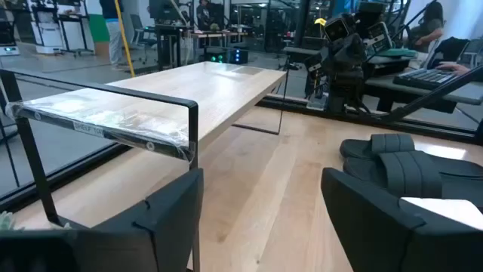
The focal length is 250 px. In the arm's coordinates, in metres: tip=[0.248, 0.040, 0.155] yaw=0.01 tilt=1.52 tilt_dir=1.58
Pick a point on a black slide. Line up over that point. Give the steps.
Black slide: at (403, 172)
Where the gripper would land: below the picture
Gap right in the picture ≈ 0.235 m
Gap up in the picture ≈ 0.220 m
Picture right, in the arm's axes = (cos(yaw), sin(yaw)) = (cos(0.01), sin(0.01)) = (1.000, 0.010)
Picture up, in the arm's axes = (-sin(yaw), cos(yaw)) = (-0.010, 1.000)
Move = gap right · picture right + gap up · picture up = 0.235 · (1.000, 0.010) + 0.220 · (-0.010, 1.000) = (0.233, 0.222) m
New position = tip + move = (0.248, 0.040) + (0.233, 0.222) = (0.481, 0.262) m
Distance to move = √(0.233² + 0.222²) = 0.322 m
Lined up to begin with (within 0.02 m)? 0.322 ≥ 0.02, so no
